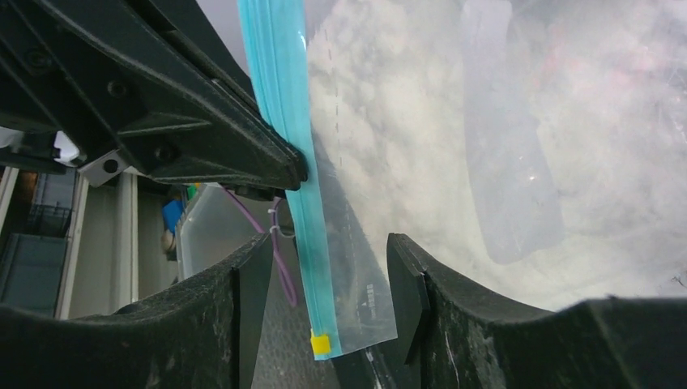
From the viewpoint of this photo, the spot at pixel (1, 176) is 190 cm away.
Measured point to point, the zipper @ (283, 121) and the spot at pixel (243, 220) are 62 cm apart.
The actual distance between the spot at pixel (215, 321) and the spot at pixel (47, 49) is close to 11 cm.
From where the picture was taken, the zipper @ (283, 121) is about 11 cm away.
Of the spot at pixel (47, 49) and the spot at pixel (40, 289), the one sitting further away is the spot at pixel (40, 289).
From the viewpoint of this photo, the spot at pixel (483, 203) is 34 cm away.
